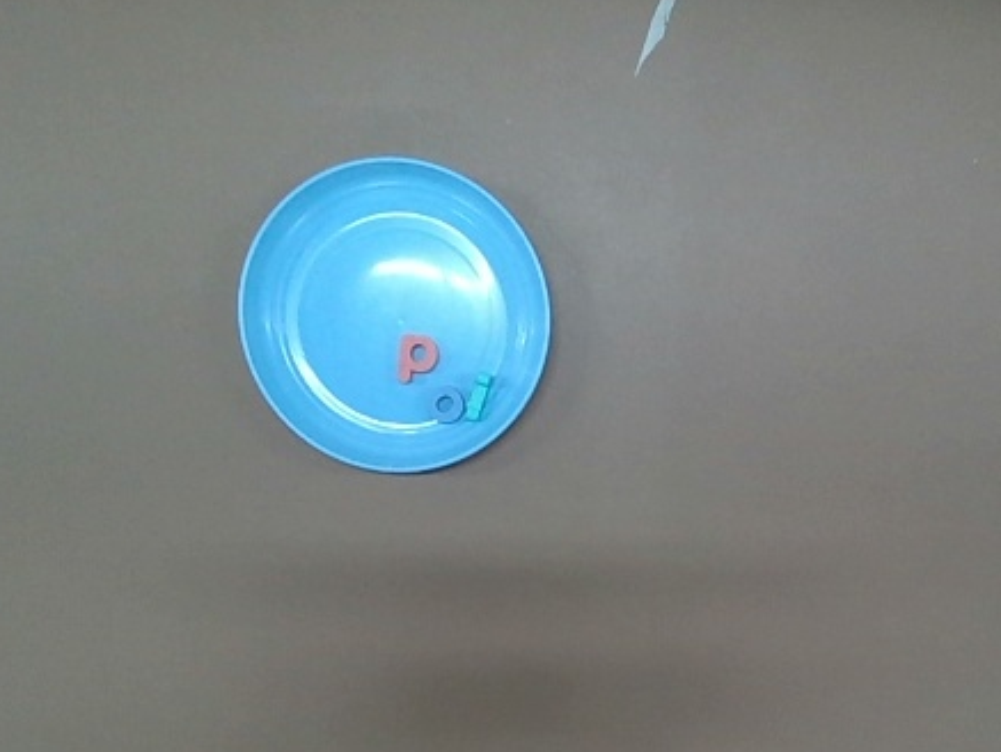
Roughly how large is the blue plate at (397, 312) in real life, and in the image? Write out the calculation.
Physical size ≈ 19.8 cm
Opposite edges: (395, 159), (395, 471)
Apparent size = 471 − 159 = 312 px
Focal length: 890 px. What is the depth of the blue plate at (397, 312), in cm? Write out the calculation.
Distance from the camera = focal length × physical size ÷ apparent size = 890 × 19.8 ÷ 312 = 56.5 cm
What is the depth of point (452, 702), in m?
0.635
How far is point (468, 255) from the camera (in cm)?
58.1
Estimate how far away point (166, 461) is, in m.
0.599
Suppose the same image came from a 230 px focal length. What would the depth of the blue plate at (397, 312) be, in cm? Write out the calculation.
Distance from the camera = focal length × physical size ÷ apparent size = 230 × 19.8 ÷ 312 = 14.6 cm
